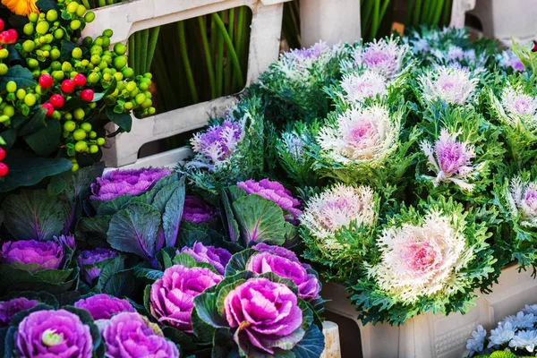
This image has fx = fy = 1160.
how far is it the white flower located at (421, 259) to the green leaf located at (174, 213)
about 0.35 metres

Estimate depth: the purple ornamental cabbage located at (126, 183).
about 1.68 metres

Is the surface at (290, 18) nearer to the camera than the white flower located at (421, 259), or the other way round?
the white flower located at (421, 259)

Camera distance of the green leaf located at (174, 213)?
about 1.64 metres

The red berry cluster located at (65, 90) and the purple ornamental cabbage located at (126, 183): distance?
about 0.21 metres

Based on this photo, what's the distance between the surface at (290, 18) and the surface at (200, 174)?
about 0.44 metres

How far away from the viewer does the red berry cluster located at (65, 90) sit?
about 1.52 metres

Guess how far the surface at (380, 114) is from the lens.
about 1.67 metres

